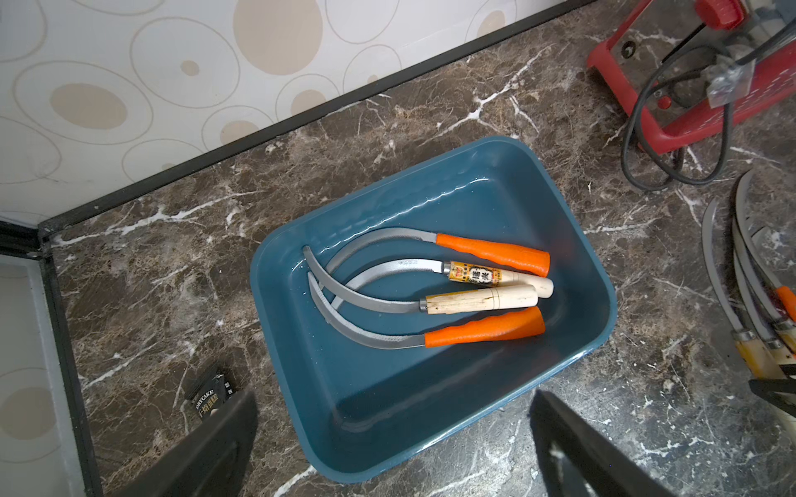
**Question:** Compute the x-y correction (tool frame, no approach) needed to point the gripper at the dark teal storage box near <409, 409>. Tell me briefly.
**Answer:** I'd say 1.7 cm right and 20.9 cm down.

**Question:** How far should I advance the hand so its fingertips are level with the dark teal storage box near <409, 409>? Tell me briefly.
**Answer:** Approximately 14.3 cm.

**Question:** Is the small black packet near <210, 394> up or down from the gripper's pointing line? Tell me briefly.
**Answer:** Move down.

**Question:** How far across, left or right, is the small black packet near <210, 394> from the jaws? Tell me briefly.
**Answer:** Roughly 20.6 cm left.

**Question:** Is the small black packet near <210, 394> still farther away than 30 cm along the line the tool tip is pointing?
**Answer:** No.

